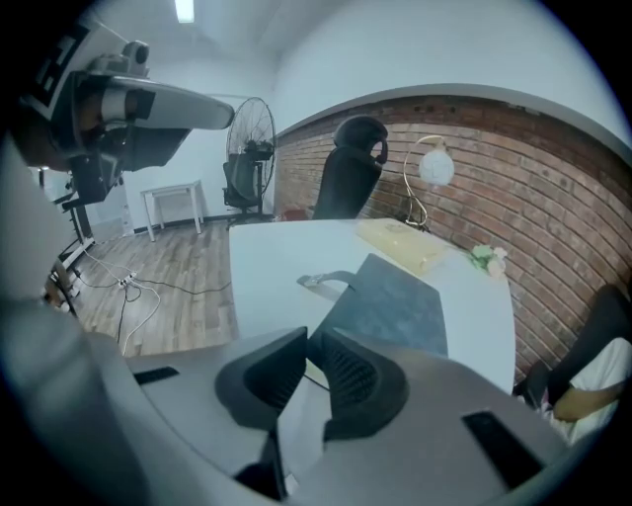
- how far away is the point at x=287, y=192 from the camera in this shot
(in cm) Answer in JSON.
- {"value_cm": 204.3}
- How far is the lamp seen at x=431, y=167 from where the picture was taken, in cm? Answer in JSON.
- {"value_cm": 40.8}
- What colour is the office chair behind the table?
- The office chair is black.
- Let me know the depth of the fan seen at x=251, y=148. (in cm) Answer in JSON.
- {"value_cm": 95.8}
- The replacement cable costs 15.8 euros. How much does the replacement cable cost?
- The replacement cable costs 15.8 euros.
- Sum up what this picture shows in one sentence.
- It shows a gripper's view of a table in a room with a brick wall, an office chair, a lamp and a fan.
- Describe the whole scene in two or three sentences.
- A gripper with dark ribbed fingers points towards a white table holding a dark grey flat sheet, a yellowish flat item and some flowers. Behind the table are a black office chair, a lamp with a round shade and a brick wall. To the left, a large fan and a small white table stand on a wood-look floor with cables running across it.
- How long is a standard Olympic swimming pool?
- A standard Olympic swimming pool is 50 metres long.
